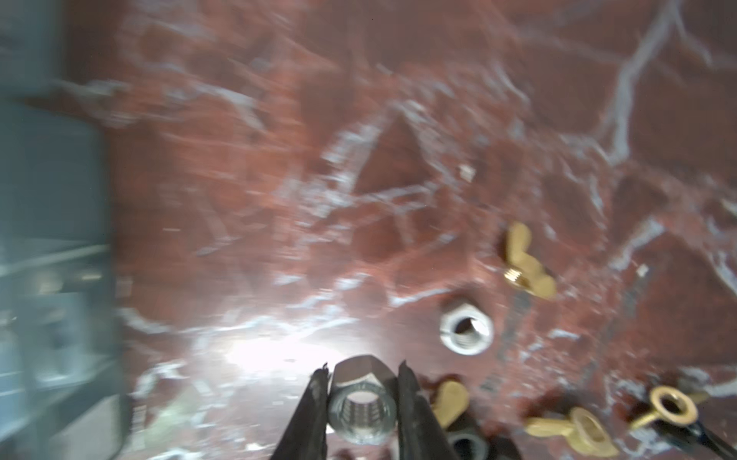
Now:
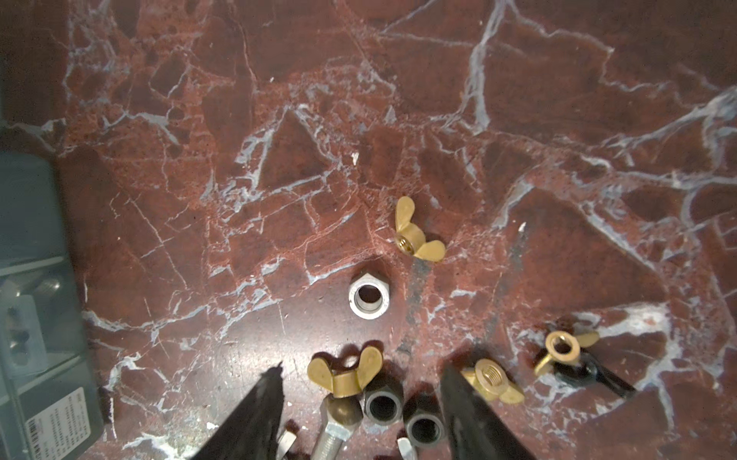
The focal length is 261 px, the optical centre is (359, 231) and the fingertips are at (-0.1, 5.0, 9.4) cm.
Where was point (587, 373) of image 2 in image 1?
[688, 433]
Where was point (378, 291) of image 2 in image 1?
[474, 324]
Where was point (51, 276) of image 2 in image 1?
[91, 266]
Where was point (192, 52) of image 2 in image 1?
[294, 25]
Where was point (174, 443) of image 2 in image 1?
out of view
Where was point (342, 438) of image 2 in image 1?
out of view
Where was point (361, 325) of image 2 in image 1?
[443, 356]
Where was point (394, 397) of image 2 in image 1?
[478, 440]
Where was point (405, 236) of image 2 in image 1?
[523, 269]
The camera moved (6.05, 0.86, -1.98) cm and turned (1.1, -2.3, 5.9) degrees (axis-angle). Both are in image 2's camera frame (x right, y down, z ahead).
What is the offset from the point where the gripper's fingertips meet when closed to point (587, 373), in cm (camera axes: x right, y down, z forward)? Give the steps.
Same point in image 1: (688, 433)
Lens distortion: small
Corrected for the turn = (688, 433) rotated by (-1.1, 2.3, -5.9) degrees = (743, 415)
Shift in x = 743 − 587 = 156 px
Pixels from centre = 743 − 359 = 384 px
Depth = (focal length × move right − pixels from centre × move ahead) / shift = (261 × 6.05 − 384 × (-1.98)) / 156 = (1579.05 − (-760.32)) / 156 = 2339.37 / 156 = 15.0 cm
Right of the camera ≈ 13.2 cm
Down from the camera ≈ 7.7 cm
Offset = (right, down, depth) − fingertips = (13.2, 7.7, 15.0) − (-0.1, 5.0, 9.4) = (13.3, 2.7, 5.6) cm
Between the fingers? no
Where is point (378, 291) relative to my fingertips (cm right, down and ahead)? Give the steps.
Same point in image 1: (474, 324)
Lens distortion: small
Corrected for the turn = (474, 324) rotated by (-1.1, 2.3, -5.9) degrees = (497, 318)
Shift in x = 497 − 378 = 119 px
Pixels from centre = 497 − 359 = 138 px
Depth = (focal length × move right − pixels from centre × move ahead) / shift = (261 × 6.05 − 138 × (-1.98)) / 119 = (1579.05 − (-273.24)) / 119 = 1852.29 / 119 = 15.6 cm
Right of the camera ≈ 1.1 cm
Down from the camera ≈ 3.3 cm
Offset = (right, down, depth) − fingertips = (1.1, 3.3, 15.6) − (-0.1, 5.0, 9.4) = (1.2, -1.7, 6.2) cm
Between the fingers? no
